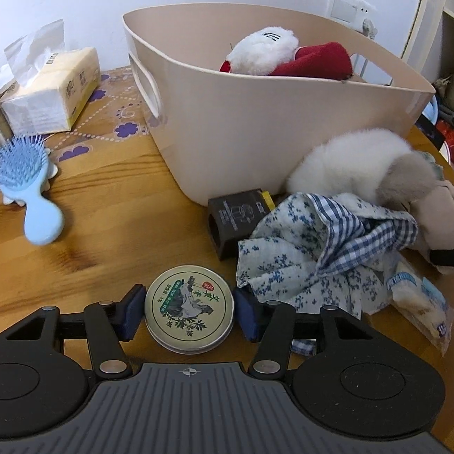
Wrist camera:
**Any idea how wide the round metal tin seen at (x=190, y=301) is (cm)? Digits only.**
4.4

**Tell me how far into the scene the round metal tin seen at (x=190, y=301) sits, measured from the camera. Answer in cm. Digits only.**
12.5

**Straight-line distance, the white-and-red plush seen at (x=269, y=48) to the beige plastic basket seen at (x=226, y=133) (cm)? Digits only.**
7.2

